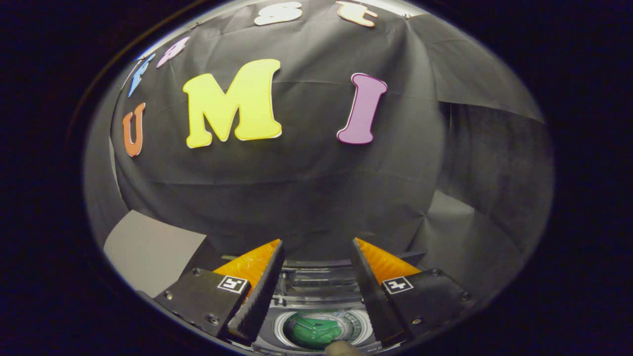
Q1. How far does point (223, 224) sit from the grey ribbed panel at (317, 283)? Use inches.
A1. 23.6 in

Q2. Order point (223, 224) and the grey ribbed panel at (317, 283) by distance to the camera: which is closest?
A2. the grey ribbed panel at (317, 283)

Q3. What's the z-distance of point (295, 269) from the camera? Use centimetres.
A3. 20.8 cm

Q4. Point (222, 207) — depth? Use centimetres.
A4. 56.3 cm

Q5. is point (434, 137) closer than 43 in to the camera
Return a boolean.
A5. true

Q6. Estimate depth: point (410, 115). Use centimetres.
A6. 45.1 cm

